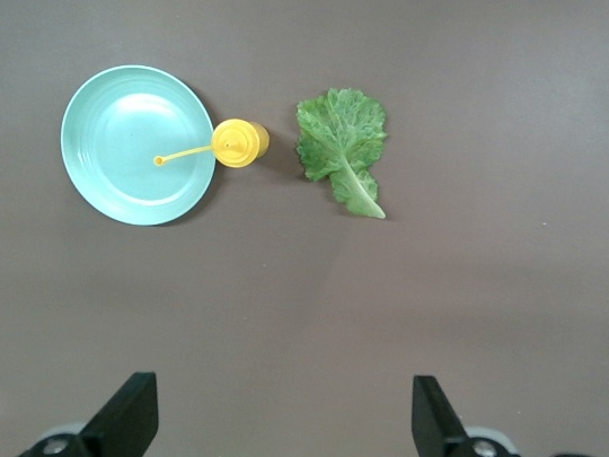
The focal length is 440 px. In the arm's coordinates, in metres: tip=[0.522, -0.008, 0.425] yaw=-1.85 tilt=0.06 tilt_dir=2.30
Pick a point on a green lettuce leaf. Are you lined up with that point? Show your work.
Green lettuce leaf: pixel (343, 134)
Going straight down, the gripper lands at: (316, 217)
Offset right in the image ≈ 0.036 m
Offset up in the image ≈ 0.107 m
Image right, in the arm's axes = (cos(yaw), sin(yaw)) = (cos(-1.85), sin(-1.85)) = (-0.276, -0.961)
Image up, in the arm's axes = (-sin(yaw), cos(yaw)) = (0.961, -0.276)
Move = offset right × image right + offset up × image up = 0.036 × (-0.276, -0.961) + 0.107 × (0.961, -0.276) = (0.093, -0.064) m
Goal = tip + move = (0.522, -0.008) + (0.093, -0.064) = (0.615, -0.072) m
Distance to move = √(0.093² + (-0.064)²) = 0.113 m
Lined up (within 0.02 m)? 0.113 ≥ 0.02, so no
